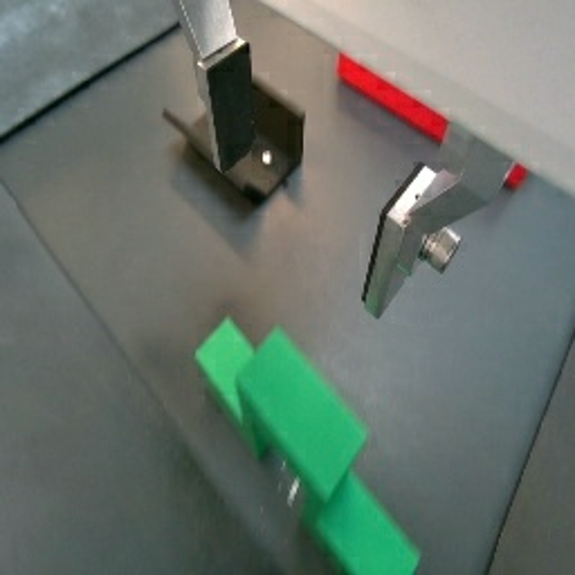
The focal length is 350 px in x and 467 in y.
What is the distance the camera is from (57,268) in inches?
12.16

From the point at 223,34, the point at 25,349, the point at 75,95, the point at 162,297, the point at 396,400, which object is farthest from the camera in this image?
the point at 75,95

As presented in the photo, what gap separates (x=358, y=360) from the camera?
286mm

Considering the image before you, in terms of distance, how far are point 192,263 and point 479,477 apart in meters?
0.266

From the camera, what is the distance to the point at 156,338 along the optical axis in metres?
0.295

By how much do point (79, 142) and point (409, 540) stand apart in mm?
437

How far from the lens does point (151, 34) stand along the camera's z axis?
0.480 meters

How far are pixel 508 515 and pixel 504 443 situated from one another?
0.133 ft

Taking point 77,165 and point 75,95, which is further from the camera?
point 75,95

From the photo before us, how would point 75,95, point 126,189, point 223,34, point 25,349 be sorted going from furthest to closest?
point 75,95 → point 126,189 → point 25,349 → point 223,34

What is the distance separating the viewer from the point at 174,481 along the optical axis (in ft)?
0.727

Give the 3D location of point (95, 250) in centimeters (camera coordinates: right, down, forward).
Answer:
(-17.8, -2.7, 33.4)

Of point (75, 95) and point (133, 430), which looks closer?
point (133, 430)

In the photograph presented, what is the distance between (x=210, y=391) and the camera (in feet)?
0.904

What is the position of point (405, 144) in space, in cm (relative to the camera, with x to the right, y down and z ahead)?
(14.0, -12.1, 39.4)

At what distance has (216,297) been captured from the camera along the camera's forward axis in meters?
0.312

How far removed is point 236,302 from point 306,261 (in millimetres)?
71

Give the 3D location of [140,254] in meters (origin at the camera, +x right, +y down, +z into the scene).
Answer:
(-0.134, -0.023, 0.332)

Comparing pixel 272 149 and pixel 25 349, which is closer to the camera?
pixel 25 349

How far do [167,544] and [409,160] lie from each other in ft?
1.151

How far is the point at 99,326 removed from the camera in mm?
285

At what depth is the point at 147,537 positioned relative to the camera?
19.0cm

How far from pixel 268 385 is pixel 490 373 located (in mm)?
207
